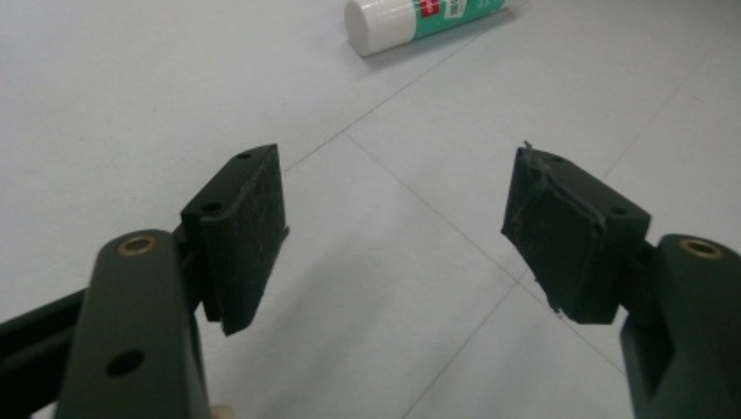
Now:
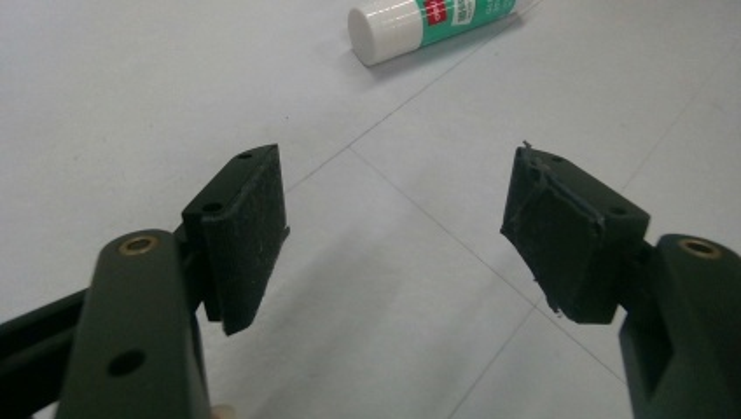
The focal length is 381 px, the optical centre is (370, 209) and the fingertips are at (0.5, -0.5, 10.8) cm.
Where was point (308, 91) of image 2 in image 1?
[305, 79]
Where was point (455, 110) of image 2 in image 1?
[446, 99]
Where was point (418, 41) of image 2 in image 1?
[412, 32]
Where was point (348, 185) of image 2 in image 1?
[342, 168]
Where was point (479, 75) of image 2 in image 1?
[471, 67]
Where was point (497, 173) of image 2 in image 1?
[486, 158]
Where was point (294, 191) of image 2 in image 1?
[290, 171]
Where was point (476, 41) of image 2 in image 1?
[468, 34]
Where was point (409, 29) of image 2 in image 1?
[403, 21]
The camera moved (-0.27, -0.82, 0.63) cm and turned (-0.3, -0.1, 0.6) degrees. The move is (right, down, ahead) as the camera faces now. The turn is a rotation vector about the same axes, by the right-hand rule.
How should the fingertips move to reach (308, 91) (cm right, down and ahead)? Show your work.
Match in image 1: (305, 79)
Lens distortion: small
Corrected for the turn = (305, 79) rotated by (0.3, 0.1, -0.6) degrees = (304, 77)
Parallax in y = 77 - 91 = -14 px
Pixels from centre = 77 - 209 = -132 px
Depth = (focal length * move down - pixels from centre * move ahead) / parallax = (381 * (-0.82) - (-132) * 0.63) / (-14) = (-312.42 - (-83.16)) / (-14) = -229.26 / (-14) = 16.4 cm
Right of the camera = (x - centre x) * depth / focal length = (308 - 370) * 16.4 / 381 = -2.7 cm
Down from the camera = (y - centre y) * depth / focal length = (91 - 209) * 16.4 / 381 = -5.1 cm
Offset = (right, down, depth) - fingertips = (-2.7, -5.1, 16.4) - (0.5, -0.5, 10.8) = (-3.2, -4.6, 5.6) cm
If I closed now, would that point be between the fingertips? no
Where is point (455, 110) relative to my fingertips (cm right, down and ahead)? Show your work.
Match in image 1: (446, 99)
Lens distortion: small
Corrected for the turn = (446, 99) rotated by (0.3, 0.1, -0.6) degrees = (446, 96)
Parallax in y = 96 - 110 = -14 px
Pixels from centre = 96 - 209 = -113 px
Depth = (focal length * move down - pixels from centre * move ahead) / parallax = (381 * (-0.82) - (-113) * 0.63) / (-14) = (-312.42 - (-71.19)) / (-14) = -241.23 / (-14) = 17.2 cm
Right of the camera = (x - centre x) * depth / focal length = (455 - 370) * 17.2 / 381 = 3.8 cm
Down from the camera = (y - centre y) * depth / focal length = (110 - 209) * 17.2 / 381 = -4.5 cm
Offset = (right, down, depth) - fingertips = (3.8, -4.5, 17.2) - (0.5, -0.5, 10.8) = (3.3, -4.0, 6.4) cm
If I closed now, would that point be between the fingertips? no
